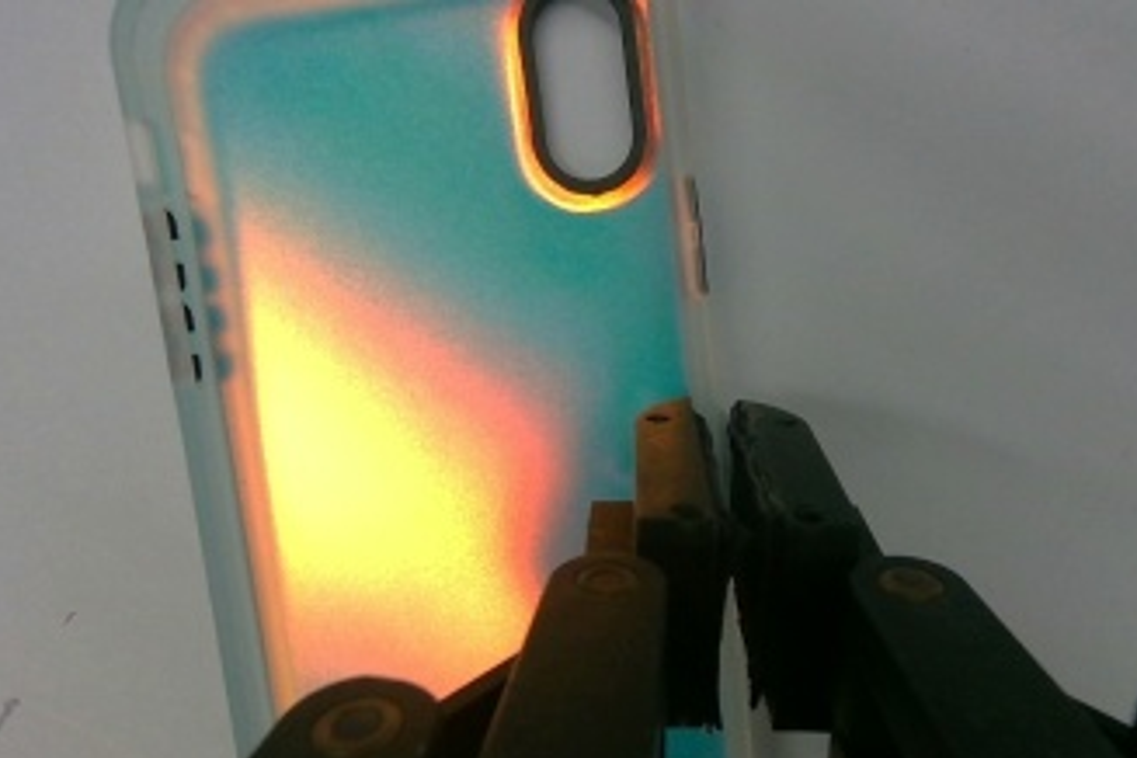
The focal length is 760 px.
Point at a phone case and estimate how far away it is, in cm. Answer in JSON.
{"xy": [432, 300], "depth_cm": 11.0}
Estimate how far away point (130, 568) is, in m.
0.115
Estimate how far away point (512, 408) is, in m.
0.111
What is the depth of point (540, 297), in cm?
10.9
